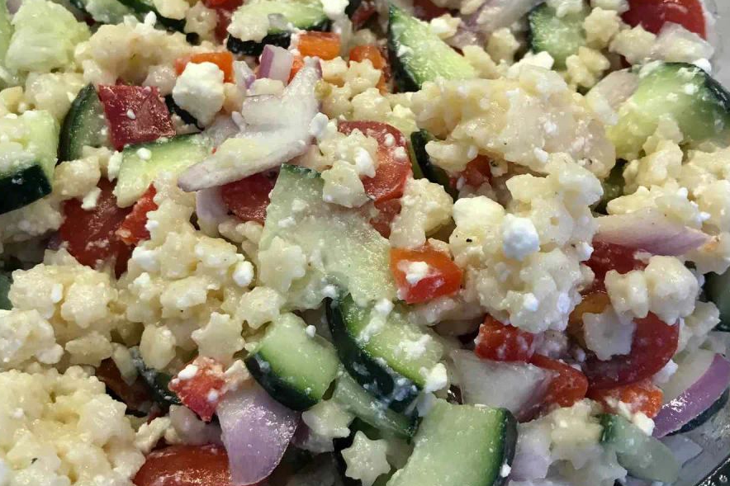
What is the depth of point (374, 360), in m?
0.187
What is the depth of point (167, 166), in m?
0.218
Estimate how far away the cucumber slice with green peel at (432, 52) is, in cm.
23.8
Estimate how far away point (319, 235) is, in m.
0.198
